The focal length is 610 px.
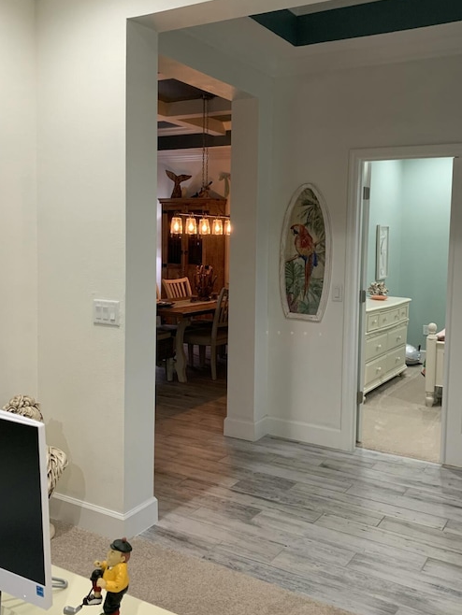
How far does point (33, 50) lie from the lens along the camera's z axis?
308 cm

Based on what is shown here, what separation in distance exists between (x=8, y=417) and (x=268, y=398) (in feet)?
11.8

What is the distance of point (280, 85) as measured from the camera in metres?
4.41

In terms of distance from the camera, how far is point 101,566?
1.31m

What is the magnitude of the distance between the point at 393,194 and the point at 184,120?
2700 mm

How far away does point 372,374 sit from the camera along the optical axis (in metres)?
5.92

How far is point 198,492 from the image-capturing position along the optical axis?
3.65 m

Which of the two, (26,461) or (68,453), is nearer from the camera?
(26,461)

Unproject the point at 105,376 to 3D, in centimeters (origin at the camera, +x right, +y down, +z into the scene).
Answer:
(-62, 34, 303)

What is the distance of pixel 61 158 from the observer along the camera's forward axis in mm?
3059

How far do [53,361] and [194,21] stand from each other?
5.97 ft

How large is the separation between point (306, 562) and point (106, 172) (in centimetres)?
206

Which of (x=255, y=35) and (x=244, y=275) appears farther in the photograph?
(x=244, y=275)

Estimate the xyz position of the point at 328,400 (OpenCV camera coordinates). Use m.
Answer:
(0.70, 0.67, 4.41)

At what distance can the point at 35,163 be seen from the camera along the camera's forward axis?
314cm

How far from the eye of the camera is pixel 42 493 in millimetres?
1160

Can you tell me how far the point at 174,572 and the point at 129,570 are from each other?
0.20 meters

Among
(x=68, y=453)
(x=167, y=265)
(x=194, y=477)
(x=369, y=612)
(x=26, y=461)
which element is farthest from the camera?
(x=167, y=265)

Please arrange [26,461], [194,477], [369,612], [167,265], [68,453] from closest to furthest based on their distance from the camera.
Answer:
1. [26,461]
2. [369,612]
3. [68,453]
4. [194,477]
5. [167,265]

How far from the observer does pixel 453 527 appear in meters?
3.25

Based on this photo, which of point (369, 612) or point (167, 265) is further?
point (167, 265)

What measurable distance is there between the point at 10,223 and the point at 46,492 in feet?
7.08

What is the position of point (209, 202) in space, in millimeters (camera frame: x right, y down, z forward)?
(-324, -1556, 9006)
